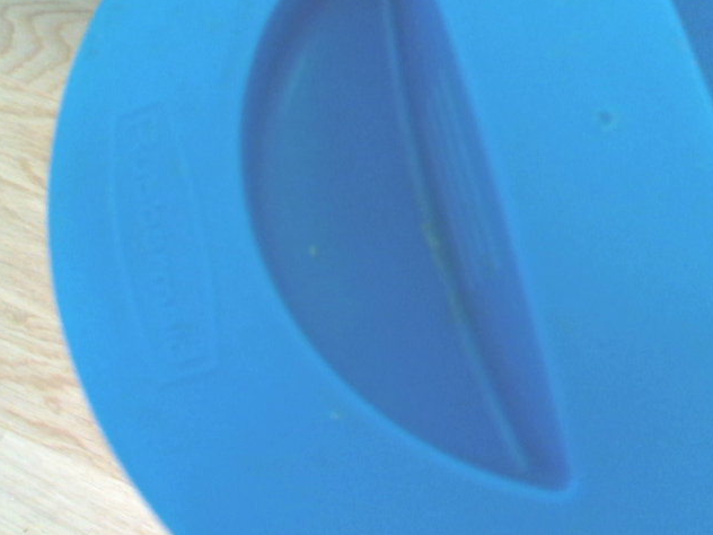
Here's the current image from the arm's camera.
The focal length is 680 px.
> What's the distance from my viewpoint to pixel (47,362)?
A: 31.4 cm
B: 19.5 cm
A
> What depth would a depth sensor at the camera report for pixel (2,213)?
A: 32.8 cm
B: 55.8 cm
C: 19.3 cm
A
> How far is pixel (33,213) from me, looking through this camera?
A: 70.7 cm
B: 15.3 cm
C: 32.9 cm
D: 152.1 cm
C
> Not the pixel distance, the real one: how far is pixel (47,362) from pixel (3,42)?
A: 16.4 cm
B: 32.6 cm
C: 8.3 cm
A
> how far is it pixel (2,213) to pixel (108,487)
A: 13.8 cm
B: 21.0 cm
A
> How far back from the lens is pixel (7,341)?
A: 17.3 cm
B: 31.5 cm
B
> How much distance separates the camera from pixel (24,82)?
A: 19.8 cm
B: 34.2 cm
B
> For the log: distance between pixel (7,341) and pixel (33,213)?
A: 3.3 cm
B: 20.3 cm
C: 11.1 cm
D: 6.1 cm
D
